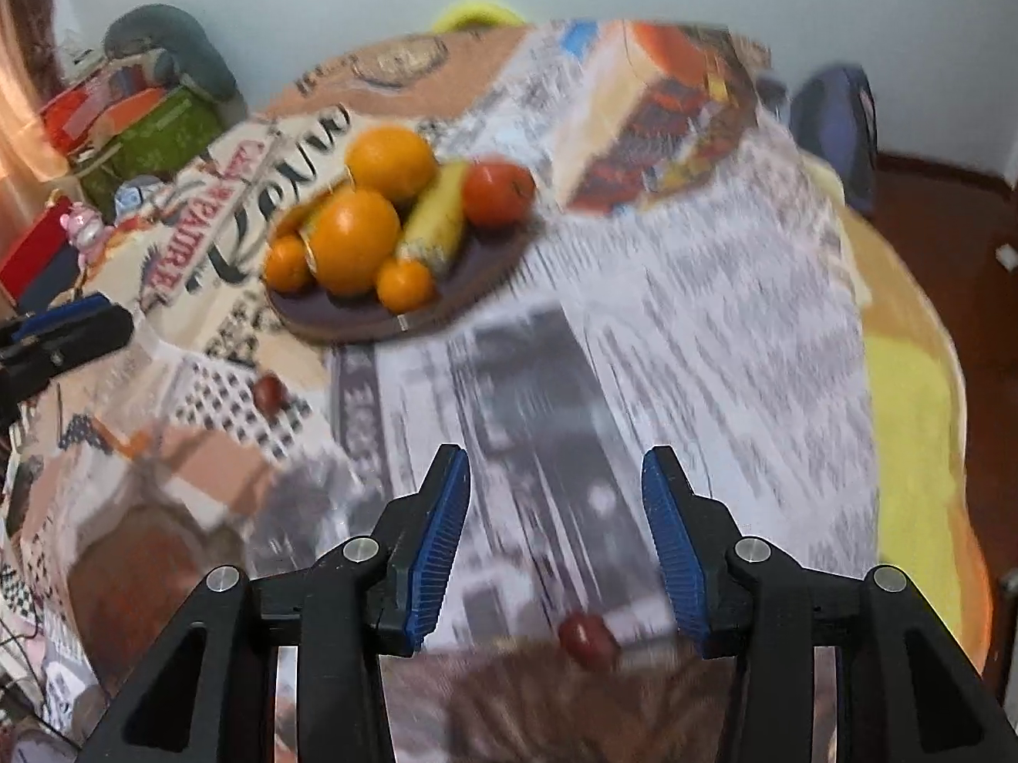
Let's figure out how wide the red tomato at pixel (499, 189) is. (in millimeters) I'd estimate 46 mm.
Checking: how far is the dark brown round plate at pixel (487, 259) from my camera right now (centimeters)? Its depth is about 29.9 cm.
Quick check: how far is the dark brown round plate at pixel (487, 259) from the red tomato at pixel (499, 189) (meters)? Roughly 0.045 m in a straight line.
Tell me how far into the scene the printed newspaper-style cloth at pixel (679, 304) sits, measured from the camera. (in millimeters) Roughly 271 mm.
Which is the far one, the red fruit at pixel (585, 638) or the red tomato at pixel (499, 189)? The red tomato is further.
